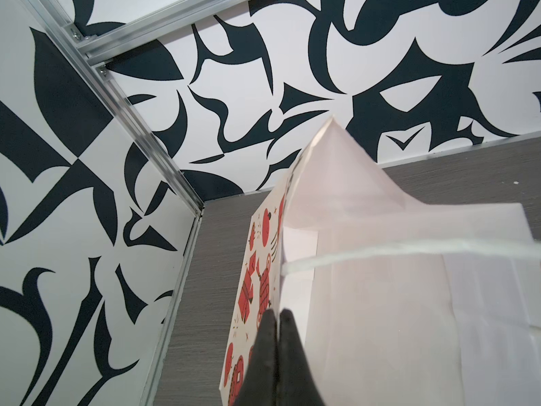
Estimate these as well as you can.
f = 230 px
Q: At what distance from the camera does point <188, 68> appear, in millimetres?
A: 448
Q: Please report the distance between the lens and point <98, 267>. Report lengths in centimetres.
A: 42.1
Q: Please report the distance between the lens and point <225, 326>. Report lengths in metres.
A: 0.445
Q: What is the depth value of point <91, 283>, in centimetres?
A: 40.8
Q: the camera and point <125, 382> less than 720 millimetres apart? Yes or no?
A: yes
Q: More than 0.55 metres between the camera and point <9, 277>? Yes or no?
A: no
